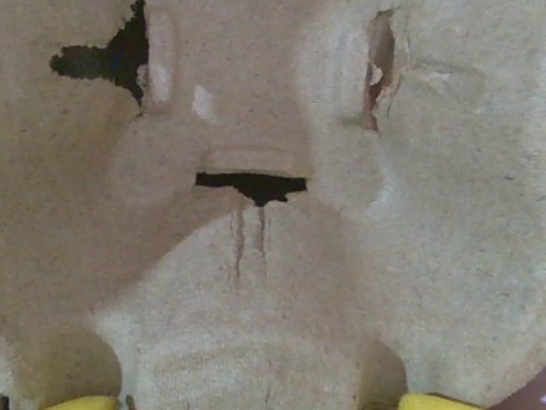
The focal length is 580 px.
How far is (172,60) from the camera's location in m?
0.100

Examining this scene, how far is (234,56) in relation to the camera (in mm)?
102

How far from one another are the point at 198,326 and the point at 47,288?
0.025m

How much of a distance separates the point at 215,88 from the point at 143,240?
3.0 cm

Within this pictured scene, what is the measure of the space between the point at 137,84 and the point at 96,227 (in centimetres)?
2.6

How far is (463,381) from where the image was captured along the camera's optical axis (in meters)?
0.090

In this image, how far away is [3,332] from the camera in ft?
0.282

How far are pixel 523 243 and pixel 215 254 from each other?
0.048 metres

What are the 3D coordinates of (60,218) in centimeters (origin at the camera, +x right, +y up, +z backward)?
(-3.5, -0.2, -9.3)

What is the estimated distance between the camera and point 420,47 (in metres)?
0.095

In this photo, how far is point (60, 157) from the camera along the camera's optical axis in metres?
0.092

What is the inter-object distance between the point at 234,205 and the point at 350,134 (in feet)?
0.082

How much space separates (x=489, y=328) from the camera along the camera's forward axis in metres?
0.089

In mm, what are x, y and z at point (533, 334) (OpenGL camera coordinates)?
(38, -19, -85)

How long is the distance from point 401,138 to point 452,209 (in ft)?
0.051

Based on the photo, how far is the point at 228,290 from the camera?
0.301 feet

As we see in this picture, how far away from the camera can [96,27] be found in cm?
9.2

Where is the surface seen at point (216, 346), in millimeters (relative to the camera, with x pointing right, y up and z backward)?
(-9, -22, -87)
